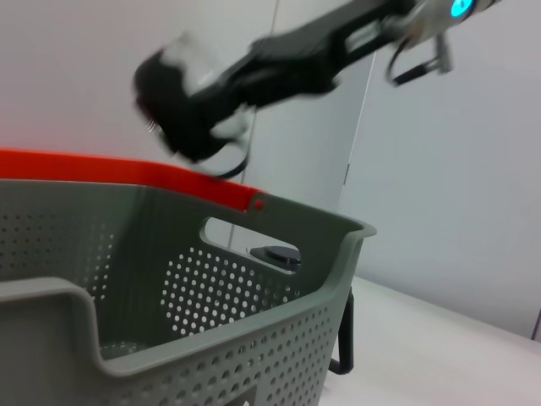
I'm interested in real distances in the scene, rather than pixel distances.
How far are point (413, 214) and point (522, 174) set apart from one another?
0.194 metres

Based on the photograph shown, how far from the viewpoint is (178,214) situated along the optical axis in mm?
503

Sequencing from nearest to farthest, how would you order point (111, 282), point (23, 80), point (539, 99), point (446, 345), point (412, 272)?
1. point (23, 80)
2. point (111, 282)
3. point (446, 345)
4. point (539, 99)
5. point (412, 272)

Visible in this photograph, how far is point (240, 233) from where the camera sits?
0.723 metres

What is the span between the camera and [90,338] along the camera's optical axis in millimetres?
169

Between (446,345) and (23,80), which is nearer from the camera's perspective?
(23,80)

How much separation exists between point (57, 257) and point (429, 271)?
71.2 cm

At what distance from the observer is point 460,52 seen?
0.908 metres

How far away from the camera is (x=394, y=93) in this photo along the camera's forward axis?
38.10 inches

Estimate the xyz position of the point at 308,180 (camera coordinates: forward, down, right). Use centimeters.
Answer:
(87.0, -4.4, 7.5)

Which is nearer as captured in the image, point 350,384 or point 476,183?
point 350,384

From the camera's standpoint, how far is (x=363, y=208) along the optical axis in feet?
3.337

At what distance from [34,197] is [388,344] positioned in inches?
18.90

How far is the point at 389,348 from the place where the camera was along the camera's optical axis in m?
0.674

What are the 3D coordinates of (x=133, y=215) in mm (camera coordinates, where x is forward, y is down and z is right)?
(501, 9, -128)

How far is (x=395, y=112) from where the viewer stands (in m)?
0.971

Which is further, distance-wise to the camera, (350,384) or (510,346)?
(510,346)

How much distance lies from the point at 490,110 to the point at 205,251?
25.07 inches

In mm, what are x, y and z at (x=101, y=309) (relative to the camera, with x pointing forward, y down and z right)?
(500, 100, -157)

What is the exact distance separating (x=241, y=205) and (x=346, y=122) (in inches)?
20.22

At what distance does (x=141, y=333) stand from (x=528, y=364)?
540 mm

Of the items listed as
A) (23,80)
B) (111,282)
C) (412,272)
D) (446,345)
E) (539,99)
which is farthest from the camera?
(412,272)

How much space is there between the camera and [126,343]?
1.702 ft
